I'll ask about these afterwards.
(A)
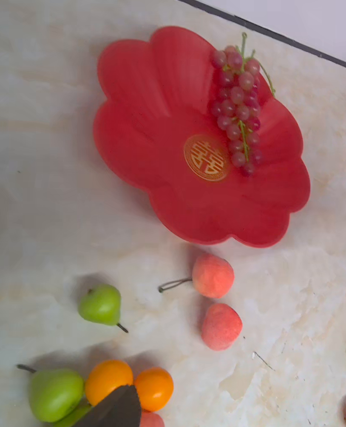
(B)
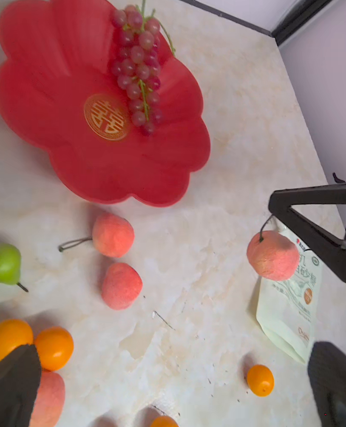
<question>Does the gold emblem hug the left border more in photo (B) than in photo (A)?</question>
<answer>yes</answer>
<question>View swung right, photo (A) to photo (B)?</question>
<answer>yes</answer>
